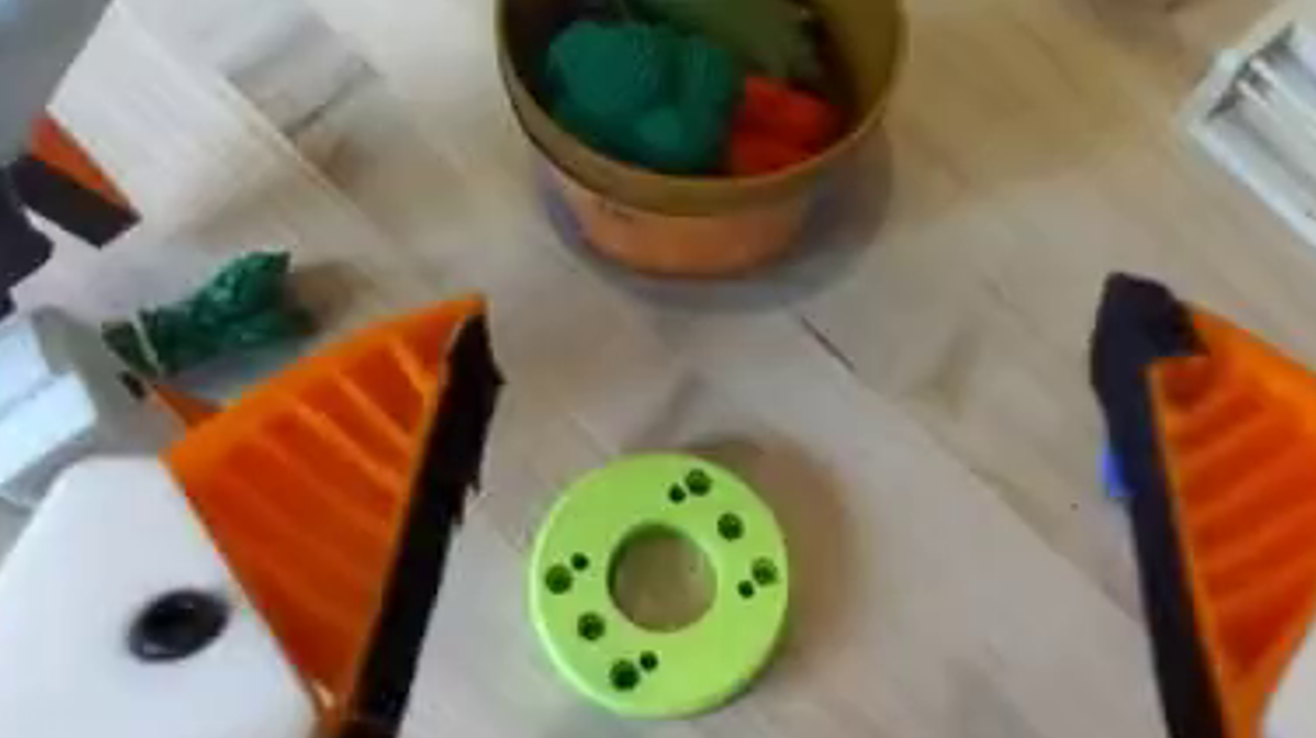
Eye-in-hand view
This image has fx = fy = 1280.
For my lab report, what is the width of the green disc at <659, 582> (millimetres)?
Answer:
89 mm.
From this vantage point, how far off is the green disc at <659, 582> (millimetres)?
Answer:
457 mm.
